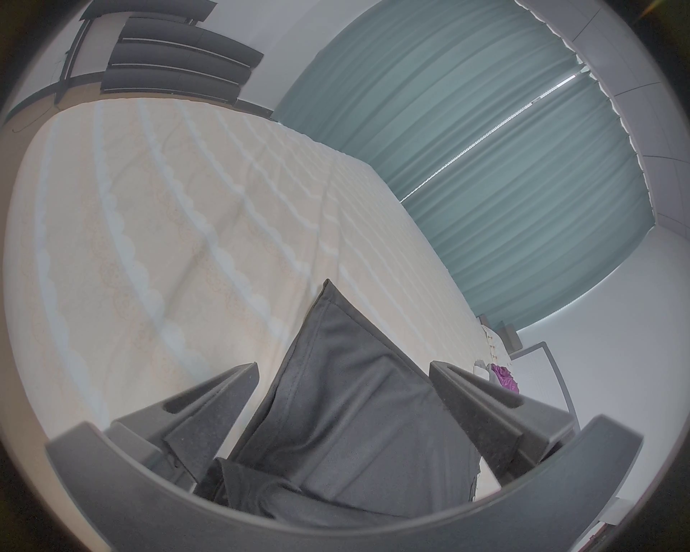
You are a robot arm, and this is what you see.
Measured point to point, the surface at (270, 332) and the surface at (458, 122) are 1.735 metres apart.
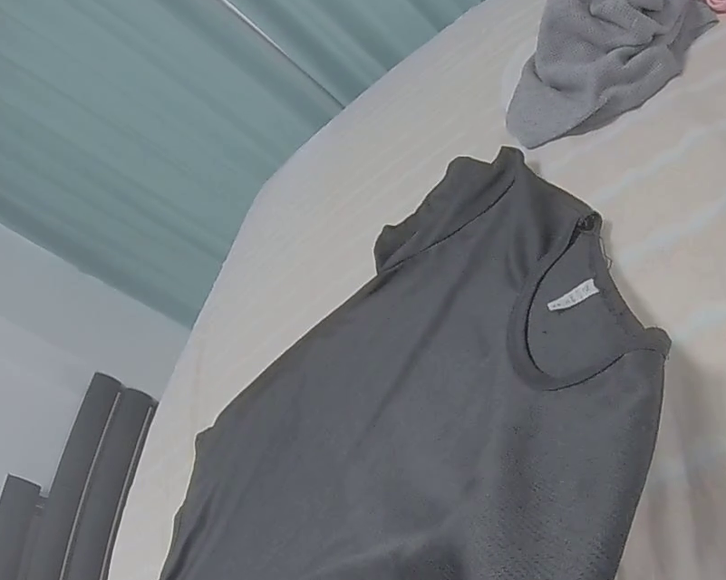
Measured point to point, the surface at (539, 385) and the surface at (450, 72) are 0.803 metres apart.
